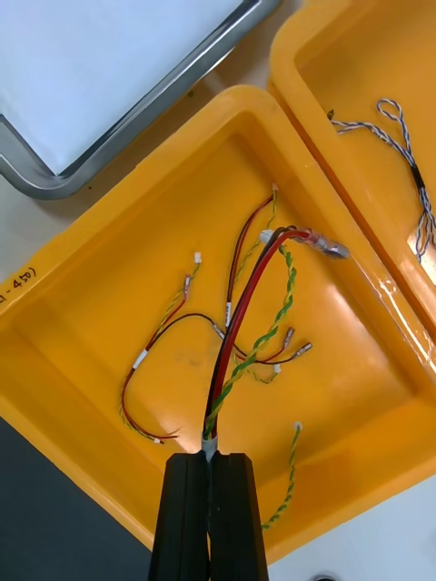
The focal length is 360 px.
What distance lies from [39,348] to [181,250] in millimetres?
166

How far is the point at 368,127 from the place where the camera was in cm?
27.9

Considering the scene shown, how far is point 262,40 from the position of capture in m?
0.27

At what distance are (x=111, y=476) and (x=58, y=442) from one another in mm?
62

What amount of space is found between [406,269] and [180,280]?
0.581 ft

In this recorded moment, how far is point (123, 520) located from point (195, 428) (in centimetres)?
10.2

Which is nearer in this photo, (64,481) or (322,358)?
(322,358)

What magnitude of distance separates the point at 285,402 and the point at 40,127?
0.33 metres

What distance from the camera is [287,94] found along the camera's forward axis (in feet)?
0.71

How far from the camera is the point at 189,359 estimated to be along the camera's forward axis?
13.39 inches

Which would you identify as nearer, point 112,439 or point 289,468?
point 112,439

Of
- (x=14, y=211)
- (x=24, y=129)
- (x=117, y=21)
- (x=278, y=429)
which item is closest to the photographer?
(x=117, y=21)

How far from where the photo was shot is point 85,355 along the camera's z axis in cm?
34.0

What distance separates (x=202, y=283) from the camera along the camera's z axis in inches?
12.50

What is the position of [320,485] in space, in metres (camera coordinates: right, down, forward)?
(0.107, 0.189, 0.344)

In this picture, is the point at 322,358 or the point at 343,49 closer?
the point at 343,49

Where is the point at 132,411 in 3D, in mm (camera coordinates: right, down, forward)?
(-78, 122, 358)

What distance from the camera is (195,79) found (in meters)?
0.25

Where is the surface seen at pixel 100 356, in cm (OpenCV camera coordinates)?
(-10.4, 6.3, 34.0)

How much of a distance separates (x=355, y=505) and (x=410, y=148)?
304 millimetres

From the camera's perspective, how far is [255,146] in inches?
10.81

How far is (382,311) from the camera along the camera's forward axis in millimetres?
270

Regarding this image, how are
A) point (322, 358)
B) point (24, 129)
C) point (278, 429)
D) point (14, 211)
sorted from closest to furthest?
point (24, 129) < point (14, 211) < point (322, 358) < point (278, 429)
